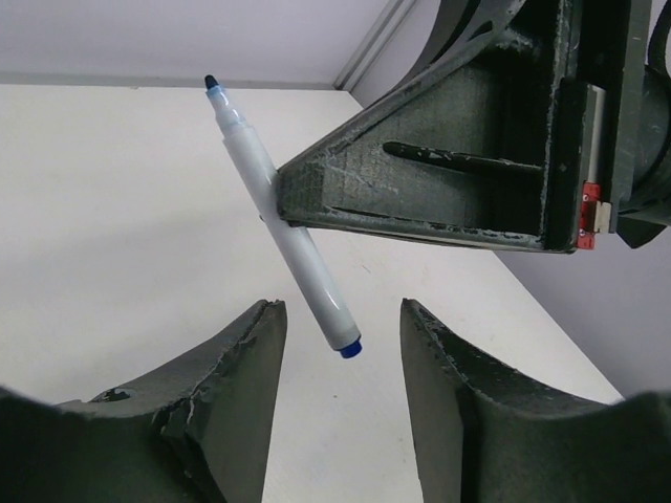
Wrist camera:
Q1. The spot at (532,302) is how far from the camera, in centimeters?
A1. 67 centimeters

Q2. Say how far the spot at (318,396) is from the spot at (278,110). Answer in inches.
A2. 15 inches

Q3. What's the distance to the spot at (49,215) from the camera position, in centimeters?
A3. 32 centimeters

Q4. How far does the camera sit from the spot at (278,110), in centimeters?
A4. 60 centimeters

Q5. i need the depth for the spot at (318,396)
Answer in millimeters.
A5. 352 millimeters

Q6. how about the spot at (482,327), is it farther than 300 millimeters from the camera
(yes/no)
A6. Yes

